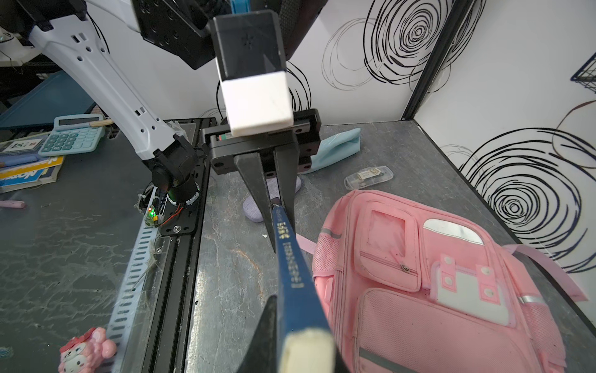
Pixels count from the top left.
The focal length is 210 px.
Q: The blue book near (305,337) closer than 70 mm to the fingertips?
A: yes
